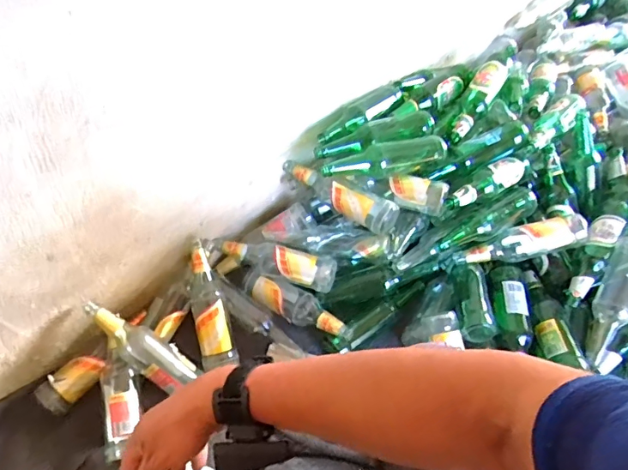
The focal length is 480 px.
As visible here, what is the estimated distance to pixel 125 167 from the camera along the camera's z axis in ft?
2.424

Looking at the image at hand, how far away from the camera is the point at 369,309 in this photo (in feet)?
3.366

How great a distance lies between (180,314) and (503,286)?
66.0 centimetres

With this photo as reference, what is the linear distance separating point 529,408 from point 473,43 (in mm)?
1228

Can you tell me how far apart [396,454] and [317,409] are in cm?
6.9

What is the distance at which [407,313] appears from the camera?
42.22 inches

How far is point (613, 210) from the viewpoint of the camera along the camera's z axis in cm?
101.6

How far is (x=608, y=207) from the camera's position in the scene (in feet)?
3.345

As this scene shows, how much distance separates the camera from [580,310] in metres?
0.963

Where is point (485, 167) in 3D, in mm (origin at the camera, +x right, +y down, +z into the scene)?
(347, -136, 967)

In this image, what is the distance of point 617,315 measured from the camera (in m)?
0.897

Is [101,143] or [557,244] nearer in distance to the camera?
[101,143]

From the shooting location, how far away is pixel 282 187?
3.481 ft

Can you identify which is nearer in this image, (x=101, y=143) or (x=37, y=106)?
(x=37, y=106)

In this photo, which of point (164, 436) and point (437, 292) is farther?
point (437, 292)

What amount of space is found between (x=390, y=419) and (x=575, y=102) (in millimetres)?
1009

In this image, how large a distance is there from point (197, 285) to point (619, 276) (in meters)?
0.815

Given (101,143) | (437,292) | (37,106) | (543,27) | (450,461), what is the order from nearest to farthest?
1. (450,461)
2. (37,106)
3. (101,143)
4. (437,292)
5. (543,27)

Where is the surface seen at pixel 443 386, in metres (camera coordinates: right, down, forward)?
(0.091, 0.107, 0.337)

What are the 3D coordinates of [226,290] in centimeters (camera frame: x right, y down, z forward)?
(-18.6, 11.7, 100.9)

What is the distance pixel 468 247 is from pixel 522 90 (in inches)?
15.79

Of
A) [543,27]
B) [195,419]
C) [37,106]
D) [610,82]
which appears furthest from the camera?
[543,27]

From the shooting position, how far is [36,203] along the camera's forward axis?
0.664 metres
